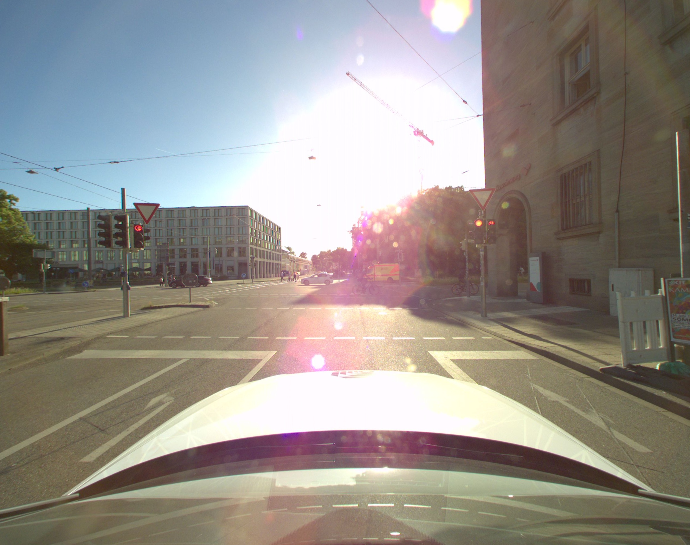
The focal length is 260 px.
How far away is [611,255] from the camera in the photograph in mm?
7412

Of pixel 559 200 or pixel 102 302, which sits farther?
pixel 102 302

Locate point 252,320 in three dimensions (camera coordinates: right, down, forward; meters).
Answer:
(-2.97, 1.55, 8.56)

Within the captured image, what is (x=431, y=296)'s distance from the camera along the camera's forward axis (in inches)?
628

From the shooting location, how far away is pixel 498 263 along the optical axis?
528 inches

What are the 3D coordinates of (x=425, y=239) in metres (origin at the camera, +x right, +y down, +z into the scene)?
(12.91, -5.23, 41.71)

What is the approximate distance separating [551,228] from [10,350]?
15.0 m

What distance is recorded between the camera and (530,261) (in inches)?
406

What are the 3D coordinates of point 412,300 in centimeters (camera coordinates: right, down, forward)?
(369, 149, 1429)

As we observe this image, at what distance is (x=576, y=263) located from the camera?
28.2 feet

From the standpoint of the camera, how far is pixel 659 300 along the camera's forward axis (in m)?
3.61

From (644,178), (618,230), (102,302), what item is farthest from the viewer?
(102,302)

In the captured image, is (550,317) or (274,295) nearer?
(550,317)

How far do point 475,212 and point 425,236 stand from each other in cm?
876

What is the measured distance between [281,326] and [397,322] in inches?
138

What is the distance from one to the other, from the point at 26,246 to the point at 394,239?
53.9 m

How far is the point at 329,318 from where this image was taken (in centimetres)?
896

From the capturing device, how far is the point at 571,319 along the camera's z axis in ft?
23.1

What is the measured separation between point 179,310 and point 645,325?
42.4 feet

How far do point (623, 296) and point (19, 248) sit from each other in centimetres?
6209

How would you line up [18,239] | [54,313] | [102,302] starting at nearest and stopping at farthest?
[54,313], [102,302], [18,239]

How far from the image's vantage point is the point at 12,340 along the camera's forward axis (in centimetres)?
624
